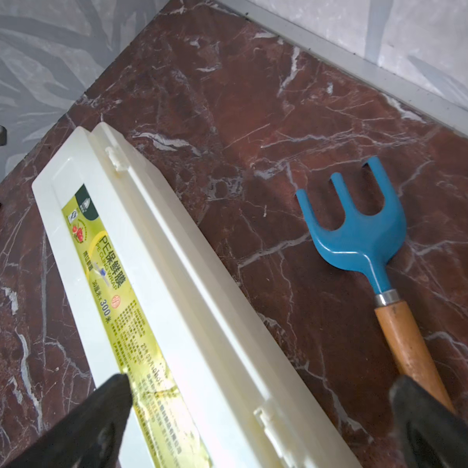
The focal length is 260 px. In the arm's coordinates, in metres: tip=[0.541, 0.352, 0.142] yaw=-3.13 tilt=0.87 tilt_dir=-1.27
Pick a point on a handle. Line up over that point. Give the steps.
Handle: pixel (415, 364)
Going straight down, the gripper lands at: (312, 362)
Gap right in the image: about 0.070 m
Gap up in the image: about 0.002 m
Image right, in the arm's axes = (cos(yaw), sin(yaw)) = (cos(-3.13), sin(-3.13)) = (-1.000, -0.012)
Image up, in the arm's axes = (-sin(yaw), cos(yaw)) = (0.012, -1.000)
Move = gap right * image right + gap up * image up = 0.070 * (-1.000, -0.012) + 0.002 * (0.012, -1.000) = (-0.070, -0.003) m
New position = tip + move = (0.541, 0.352) + (-0.070, -0.003) = (0.471, 0.349) m
Length of the move = sqrt((-0.070)^2 + (-0.003)^2) = 0.070 m
Lined up before moving (within 0.02 m)? 0.070 >= 0.02, so no
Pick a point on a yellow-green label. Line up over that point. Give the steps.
Yellow-green label: pixel (169, 428)
Going straight down, the gripper lands at: (312, 362)
Gap right in the image: about -0.063 m
Gap up in the image: about -0.026 m
Image right, in the arm's axes = (cos(yaw), sin(yaw)) = (cos(-3.13), sin(-3.13)) = (-1.000, -0.012)
Image up, in the arm's axes = (-sin(yaw), cos(yaw)) = (0.012, -1.000)
Move = gap right * image right + gap up * image up = -0.063 * (-1.000, -0.012) + (-0.026) * (0.012, -1.000) = (0.063, 0.027) m
New position = tip + move = (0.541, 0.352) + (0.063, 0.027) = (0.604, 0.379) m
Length of the move = sqrt(0.063^2 + 0.027^2) = 0.069 m
Lined up before moving (within 0.02 m)? 0.069 >= 0.02, so no
